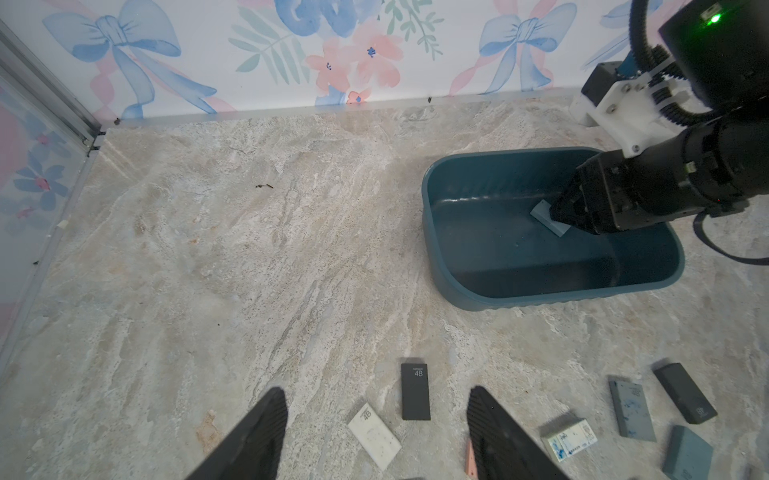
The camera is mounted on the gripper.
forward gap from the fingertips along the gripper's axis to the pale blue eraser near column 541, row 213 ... 25.5 cm
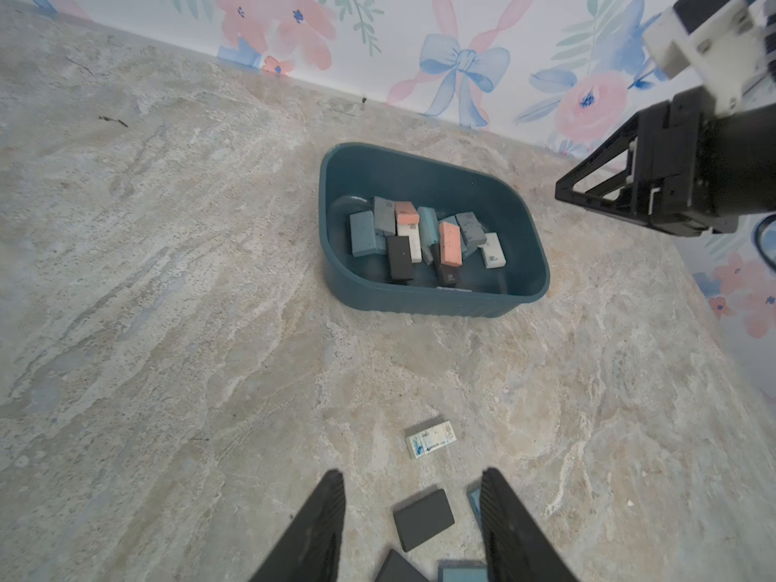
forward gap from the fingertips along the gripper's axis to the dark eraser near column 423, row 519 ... 8.9 cm
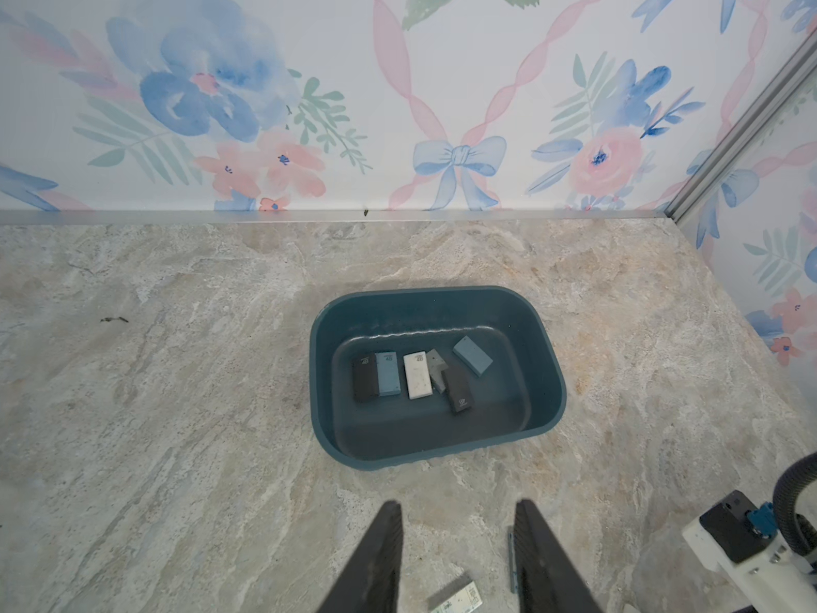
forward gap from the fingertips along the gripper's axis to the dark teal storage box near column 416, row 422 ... 21.6 cm
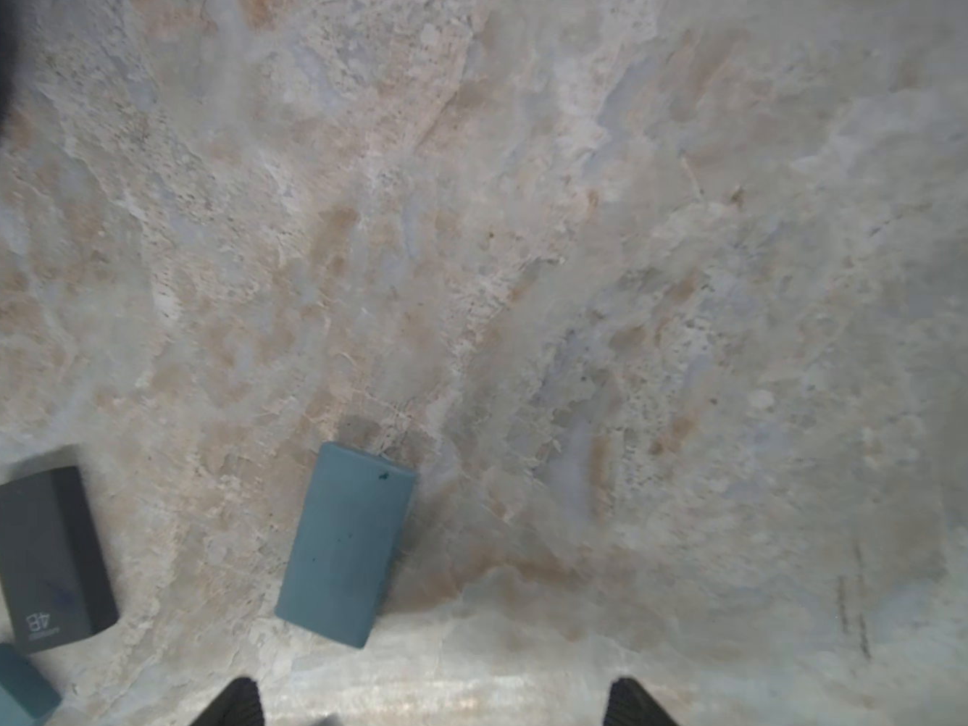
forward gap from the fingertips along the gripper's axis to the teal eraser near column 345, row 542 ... 3.5 cm
